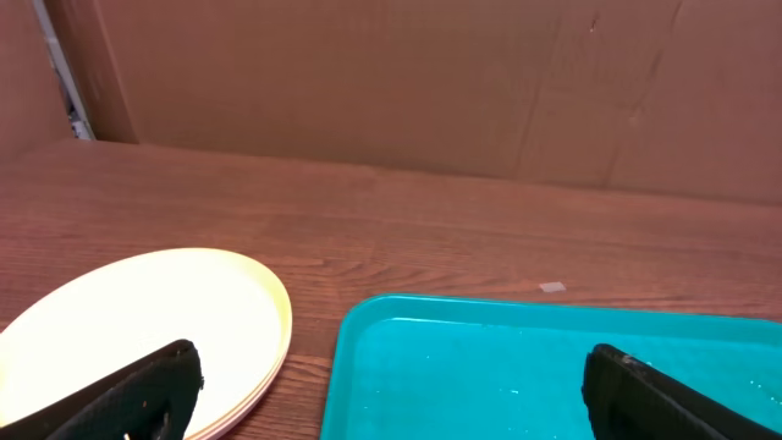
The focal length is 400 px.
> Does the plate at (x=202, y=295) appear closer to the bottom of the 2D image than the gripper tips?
no
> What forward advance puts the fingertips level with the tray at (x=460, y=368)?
approx. 14.8 centimeters
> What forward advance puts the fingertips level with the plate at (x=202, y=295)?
approx. 20.0 centimeters
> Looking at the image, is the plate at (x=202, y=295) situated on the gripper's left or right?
left
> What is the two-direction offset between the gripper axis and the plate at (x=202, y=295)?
left: 16.0 centimeters; down: 12.9 centimeters
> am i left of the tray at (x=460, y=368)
yes
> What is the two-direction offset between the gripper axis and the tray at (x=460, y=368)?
right: 5.1 centimeters; down: 15.8 centimeters
